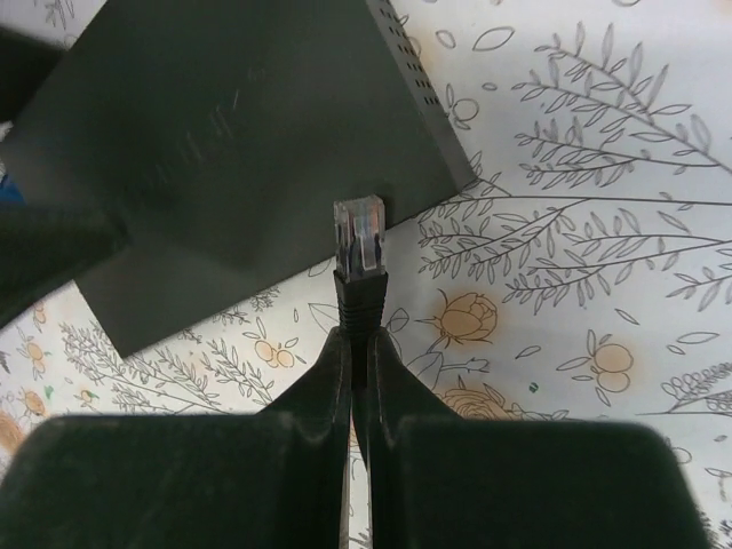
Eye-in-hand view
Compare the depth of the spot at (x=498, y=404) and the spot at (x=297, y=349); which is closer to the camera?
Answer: The spot at (x=498, y=404)
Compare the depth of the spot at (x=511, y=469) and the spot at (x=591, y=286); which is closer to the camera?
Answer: The spot at (x=511, y=469)
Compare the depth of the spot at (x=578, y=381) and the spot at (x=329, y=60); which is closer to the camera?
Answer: The spot at (x=329, y=60)
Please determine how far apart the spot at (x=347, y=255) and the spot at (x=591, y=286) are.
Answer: Around 0.072 m
